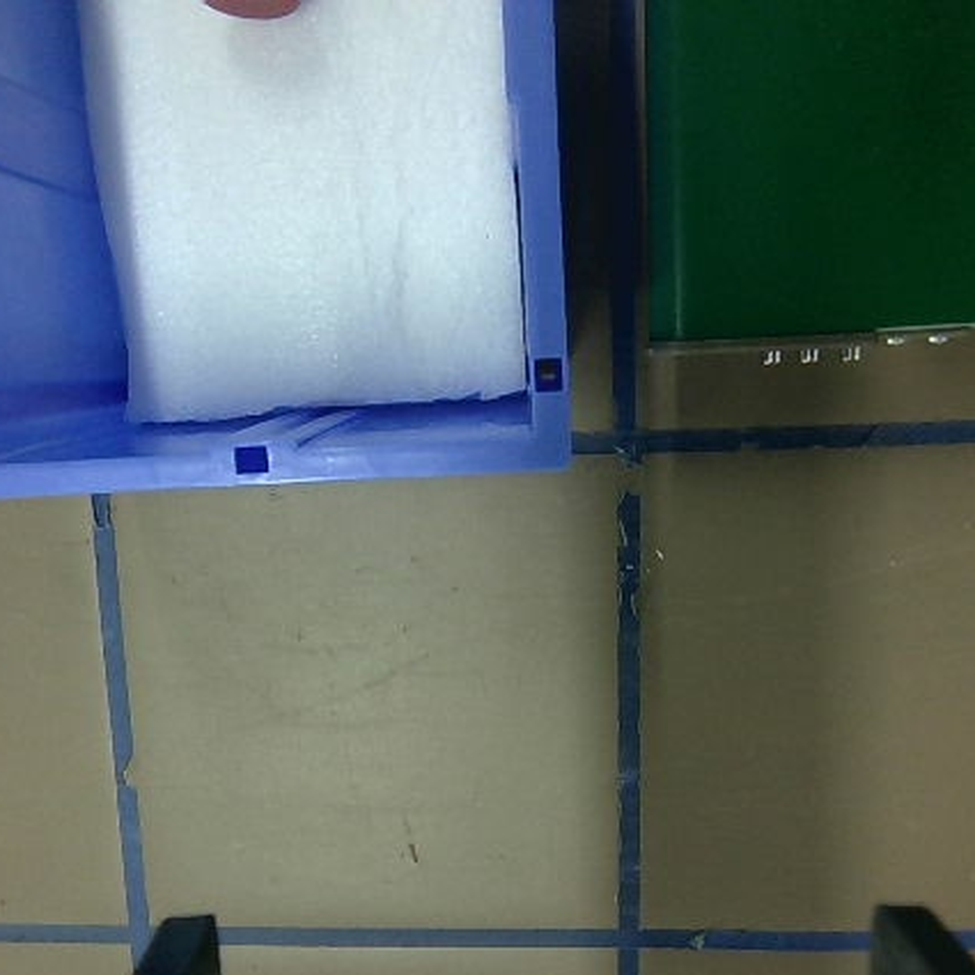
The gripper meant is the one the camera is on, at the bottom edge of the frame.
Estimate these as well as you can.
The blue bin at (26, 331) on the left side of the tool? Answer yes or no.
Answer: yes
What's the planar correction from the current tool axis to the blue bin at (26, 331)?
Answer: The alignment correction needed for the blue bin at (26, 331) in the tool frame is 6.5 inches left and 4.4 inches up.
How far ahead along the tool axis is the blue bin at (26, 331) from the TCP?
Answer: The axial distance from the jaws to the blue bin at (26, 331) is 9.1 inches.
